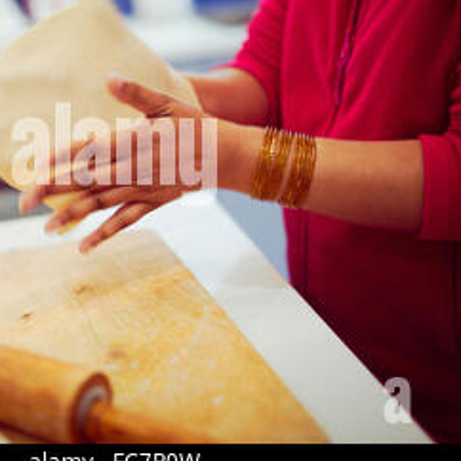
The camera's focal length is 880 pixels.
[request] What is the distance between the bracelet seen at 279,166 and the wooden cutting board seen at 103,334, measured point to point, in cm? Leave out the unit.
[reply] 21.0
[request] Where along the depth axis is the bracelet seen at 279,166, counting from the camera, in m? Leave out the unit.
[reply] 0.769
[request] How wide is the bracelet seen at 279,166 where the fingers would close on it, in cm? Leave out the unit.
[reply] 5.8
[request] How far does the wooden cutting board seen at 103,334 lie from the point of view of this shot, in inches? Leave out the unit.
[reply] 29.5
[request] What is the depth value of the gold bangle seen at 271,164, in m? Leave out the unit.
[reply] 0.769
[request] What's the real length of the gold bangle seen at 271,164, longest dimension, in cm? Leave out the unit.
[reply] 6.2
